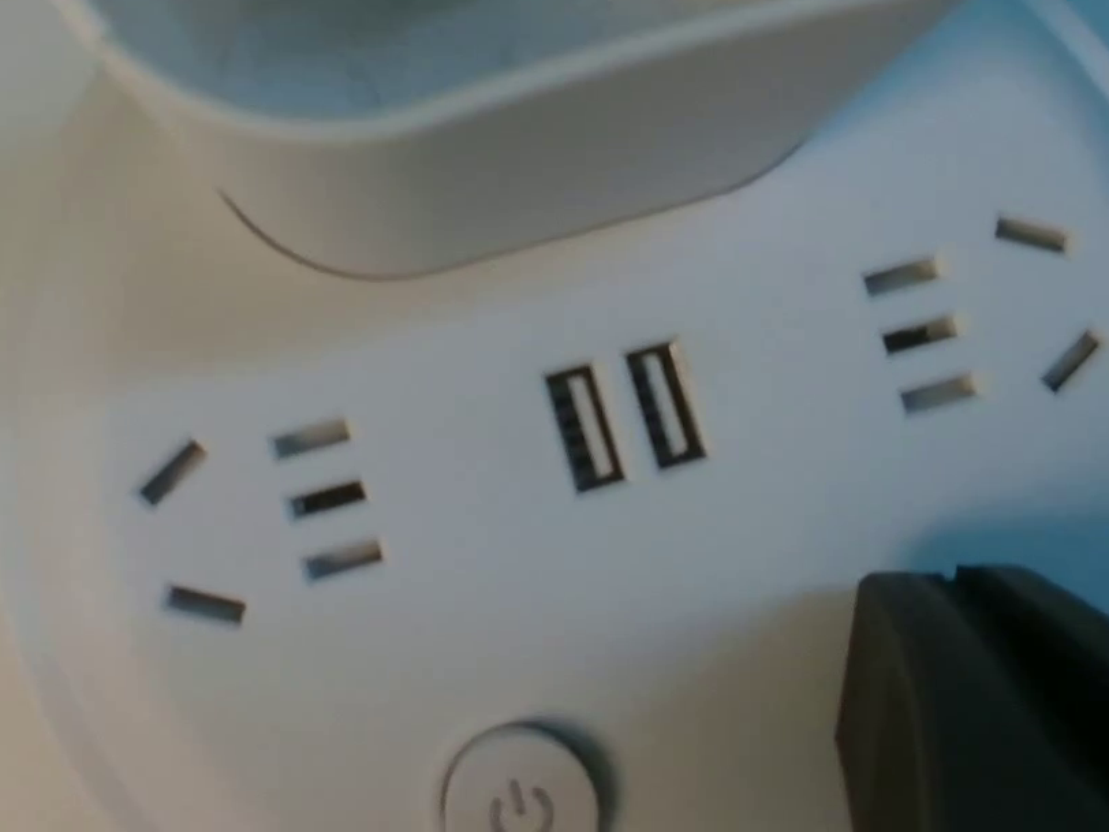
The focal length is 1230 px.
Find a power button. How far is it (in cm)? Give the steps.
Location: (522, 788)
Edges: (447, 778), (590, 778)
Span in pixels = 590 - 447 = 143 px
True span: about 1.5 cm
Distance = focal length * true span / span in pixels = 1230 * 1.5 / 143 = 12.9 cm
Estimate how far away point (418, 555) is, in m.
0.145
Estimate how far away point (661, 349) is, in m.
0.147
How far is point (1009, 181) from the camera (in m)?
0.147
